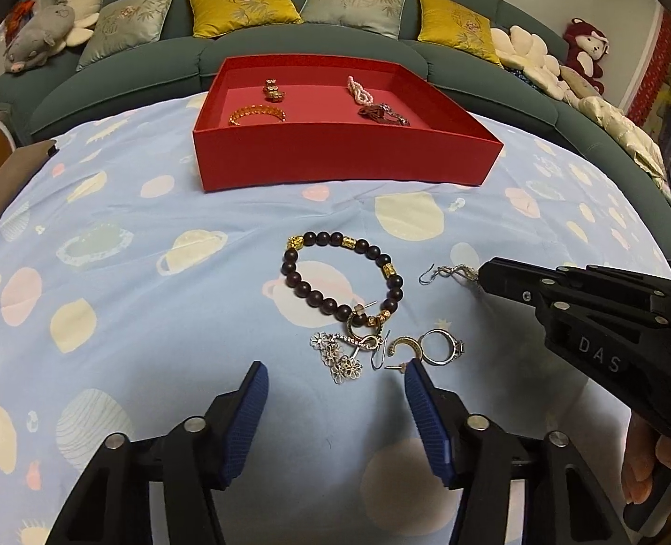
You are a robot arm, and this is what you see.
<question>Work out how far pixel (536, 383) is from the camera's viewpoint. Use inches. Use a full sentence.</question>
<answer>The distance between the lens and pixel (536, 383) is 5.3 inches.</answer>
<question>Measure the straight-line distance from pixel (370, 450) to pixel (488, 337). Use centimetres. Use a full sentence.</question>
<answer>The estimated distance from pixel (488, 337) to pixel (370, 450) is 9.3 centimetres.</answer>
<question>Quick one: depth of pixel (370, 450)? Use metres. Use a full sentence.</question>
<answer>The z-distance from the camera to pixel (370, 450) is 0.108 metres.</answer>
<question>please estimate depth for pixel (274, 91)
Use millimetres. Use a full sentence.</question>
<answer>From the viewpoint of this photo, pixel (274, 91) is 294 millimetres away.</answer>
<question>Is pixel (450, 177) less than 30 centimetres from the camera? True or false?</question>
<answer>True.</answer>
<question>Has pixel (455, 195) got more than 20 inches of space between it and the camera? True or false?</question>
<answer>False.</answer>
